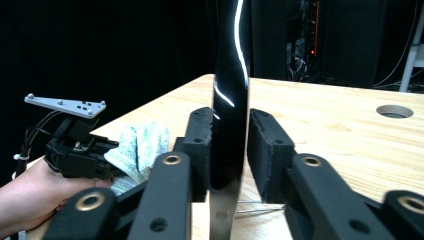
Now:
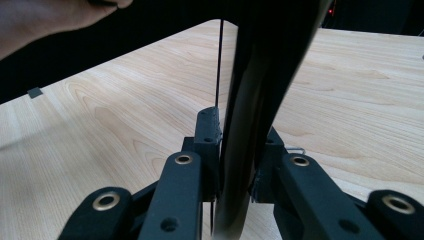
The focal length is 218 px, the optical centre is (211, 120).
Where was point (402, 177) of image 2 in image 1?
hidden
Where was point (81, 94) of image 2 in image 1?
hidden
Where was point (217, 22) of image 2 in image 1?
[210, 77]
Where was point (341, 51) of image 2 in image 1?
[314, 105]
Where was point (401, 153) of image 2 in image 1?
hidden
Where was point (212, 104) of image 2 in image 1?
hidden
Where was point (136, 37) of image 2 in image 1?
[138, 88]
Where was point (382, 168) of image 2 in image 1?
hidden
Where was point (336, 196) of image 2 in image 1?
on the gripper
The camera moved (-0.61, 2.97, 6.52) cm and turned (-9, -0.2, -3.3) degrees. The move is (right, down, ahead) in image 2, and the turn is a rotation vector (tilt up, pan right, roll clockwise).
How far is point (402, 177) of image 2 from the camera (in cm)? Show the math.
Same point in image 1: hidden, so can't triangulate
Depth by eye ≈ 17.3 cm
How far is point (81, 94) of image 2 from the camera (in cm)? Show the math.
Same point in image 1: hidden, so can't triangulate
Depth by eye ≈ 38.3 cm
